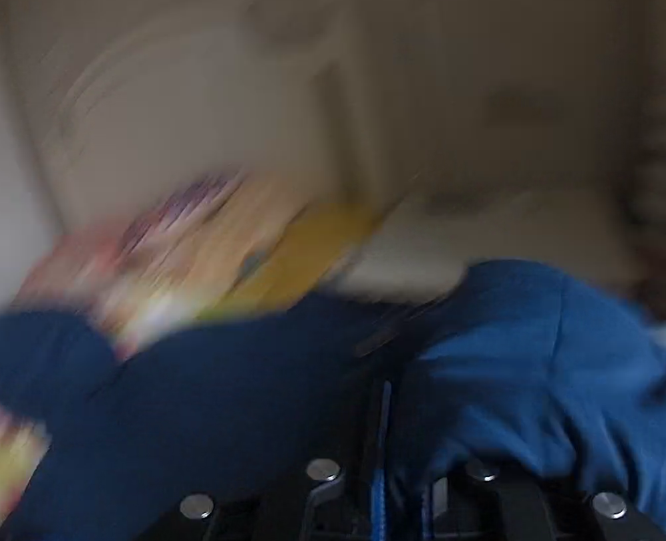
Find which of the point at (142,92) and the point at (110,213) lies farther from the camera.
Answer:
The point at (110,213)
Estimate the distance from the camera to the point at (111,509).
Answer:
207mm
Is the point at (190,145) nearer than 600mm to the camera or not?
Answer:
No
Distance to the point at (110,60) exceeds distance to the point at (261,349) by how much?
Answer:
785mm
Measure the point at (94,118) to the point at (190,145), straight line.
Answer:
504mm
